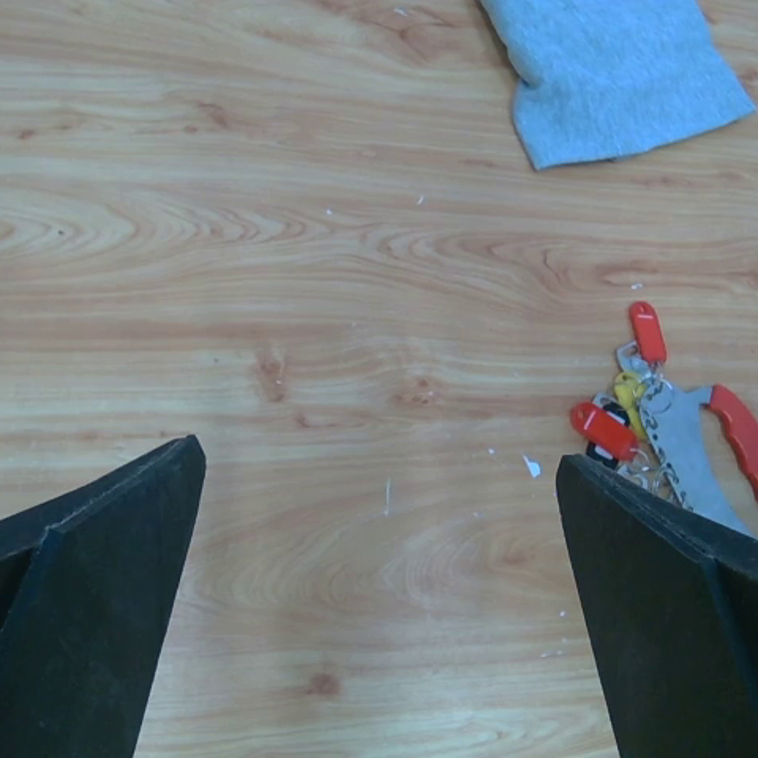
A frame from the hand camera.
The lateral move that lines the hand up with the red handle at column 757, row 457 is 25.1 centimetres to the right.
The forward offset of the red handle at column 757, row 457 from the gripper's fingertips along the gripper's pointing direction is 15.1 centimetres.
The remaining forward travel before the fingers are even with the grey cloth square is 39.6 centimetres.
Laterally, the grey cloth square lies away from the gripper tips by 17.9 centimetres to the right.
